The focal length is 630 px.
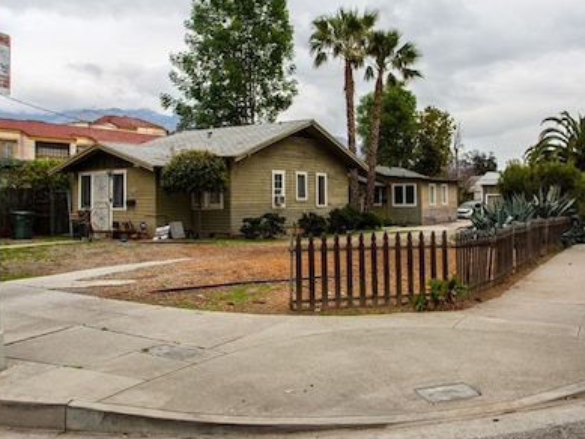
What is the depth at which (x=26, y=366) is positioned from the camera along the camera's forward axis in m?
6.32

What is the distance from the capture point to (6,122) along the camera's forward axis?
5833 cm

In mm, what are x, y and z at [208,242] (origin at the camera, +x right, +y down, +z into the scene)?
(-2916, 791, 22010)

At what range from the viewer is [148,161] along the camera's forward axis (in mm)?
23343

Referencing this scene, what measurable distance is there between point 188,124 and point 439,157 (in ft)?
81.0

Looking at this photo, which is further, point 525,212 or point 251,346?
point 525,212

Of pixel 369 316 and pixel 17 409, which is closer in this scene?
pixel 17 409

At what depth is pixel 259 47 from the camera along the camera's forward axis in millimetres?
41416

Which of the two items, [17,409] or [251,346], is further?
[251,346]

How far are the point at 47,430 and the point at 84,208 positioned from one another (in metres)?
22.2

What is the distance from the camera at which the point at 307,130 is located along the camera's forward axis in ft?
90.5

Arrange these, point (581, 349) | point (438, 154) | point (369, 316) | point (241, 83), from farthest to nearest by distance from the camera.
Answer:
point (438, 154) → point (241, 83) → point (369, 316) → point (581, 349)

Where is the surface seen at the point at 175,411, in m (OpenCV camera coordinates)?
(-0.92, 1.50, 5.05)

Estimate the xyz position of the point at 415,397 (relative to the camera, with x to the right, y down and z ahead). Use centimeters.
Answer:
(104, 150, 542)

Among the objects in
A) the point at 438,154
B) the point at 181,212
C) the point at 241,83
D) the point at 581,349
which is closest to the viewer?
the point at 581,349

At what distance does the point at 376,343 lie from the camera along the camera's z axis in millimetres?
7114

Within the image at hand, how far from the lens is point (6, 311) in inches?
359

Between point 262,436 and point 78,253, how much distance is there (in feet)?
46.9

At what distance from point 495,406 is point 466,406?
23cm

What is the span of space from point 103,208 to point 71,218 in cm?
175

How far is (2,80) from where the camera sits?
5.94m

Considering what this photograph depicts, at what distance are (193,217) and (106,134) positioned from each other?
45.7 meters

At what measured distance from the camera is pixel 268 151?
85.0 ft
